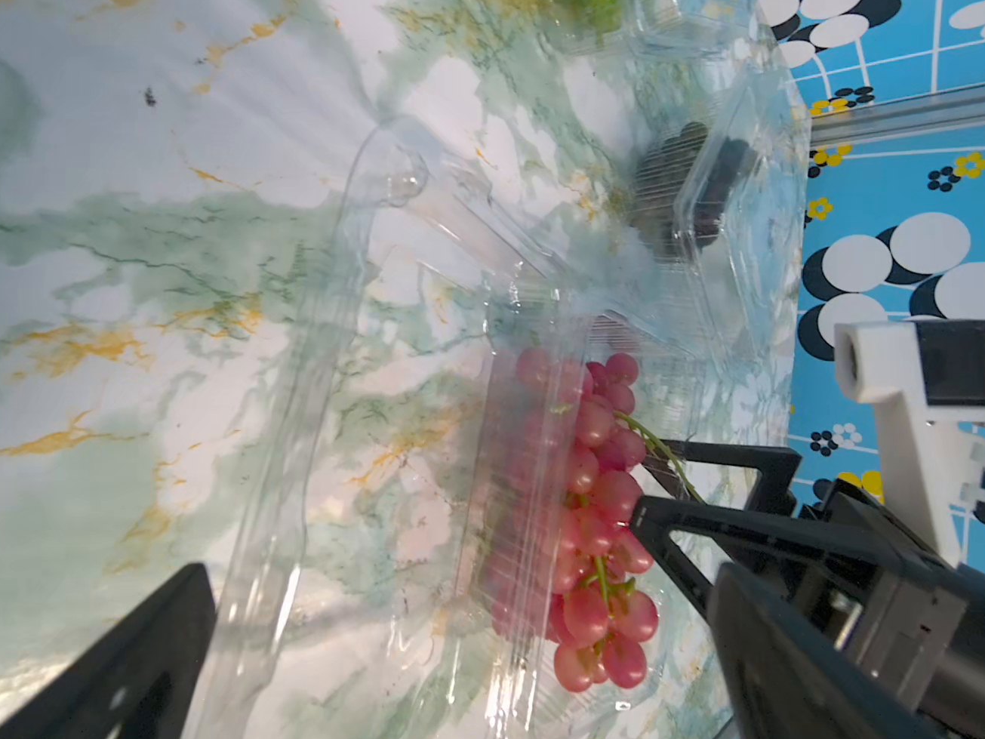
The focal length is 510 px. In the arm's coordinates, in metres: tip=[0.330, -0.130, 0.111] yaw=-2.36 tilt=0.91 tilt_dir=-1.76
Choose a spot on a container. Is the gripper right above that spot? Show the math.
Container: at (385, 605)
Going straight down, the gripper lands at: (228, 470)
Offset right in the image ~ 0.065 m
Offset up in the image ~ -0.067 m
Image right, in the arm's axes = (cos(yaw), sin(yaw)) = (cos(-2.36), sin(-2.36)) = (-0.710, -0.704)
Image up, in the arm's axes = (-sin(yaw), cos(yaw)) = (0.704, -0.710)
Move = offset right * image right + offset up * image up = 0.065 * (-0.710, -0.704) + (-0.067) * (0.704, -0.710) = (-0.093, 0.002) m
Goal = tip + move = (0.330, -0.130) + (-0.093, 0.002) = (0.237, -0.128) m
Distance to move = sqrt((-0.093)**2 + 0.002**2) = 0.093 m
Lined up (within 0.02 m)? 0.093 >= 0.02, so no
